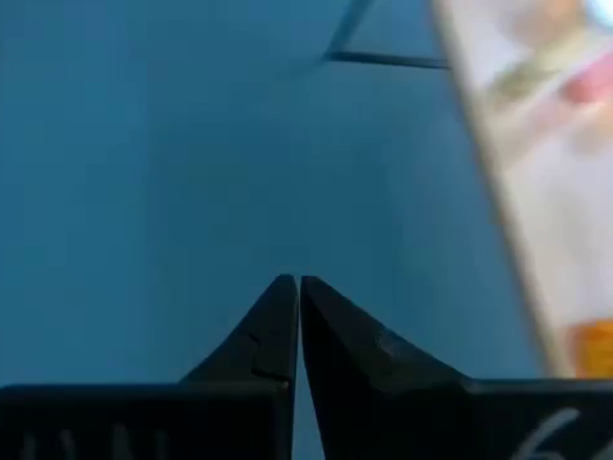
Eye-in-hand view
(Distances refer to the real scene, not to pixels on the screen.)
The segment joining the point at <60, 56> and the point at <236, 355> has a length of 38.2 cm.
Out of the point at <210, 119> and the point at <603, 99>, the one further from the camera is the point at <210, 119>.
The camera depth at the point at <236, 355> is 6.5 cm.
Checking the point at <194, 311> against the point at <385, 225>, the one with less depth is the point at <194, 311>.
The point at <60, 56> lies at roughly 34.0 cm from the camera.
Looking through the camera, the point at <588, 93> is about 29.6 cm away.
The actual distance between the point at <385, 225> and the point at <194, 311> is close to 18.6 cm.
